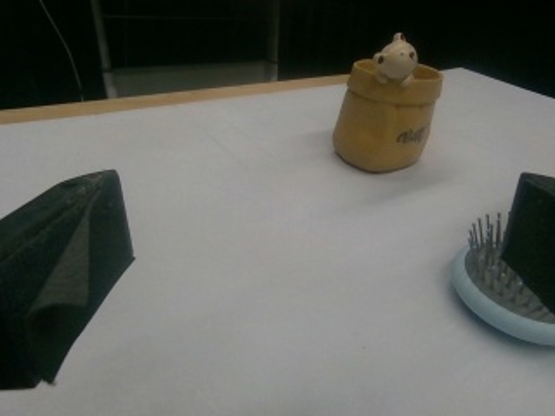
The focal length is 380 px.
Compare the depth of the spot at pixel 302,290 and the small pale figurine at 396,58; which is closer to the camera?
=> The spot at pixel 302,290.
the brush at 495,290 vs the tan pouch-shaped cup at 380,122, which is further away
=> The tan pouch-shaped cup.
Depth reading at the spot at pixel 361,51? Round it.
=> About 84 inches.
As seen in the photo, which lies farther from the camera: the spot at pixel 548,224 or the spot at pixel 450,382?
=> The spot at pixel 450,382.
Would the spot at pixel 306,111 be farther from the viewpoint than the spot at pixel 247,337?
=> Yes.
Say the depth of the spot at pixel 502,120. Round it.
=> About 18 inches.
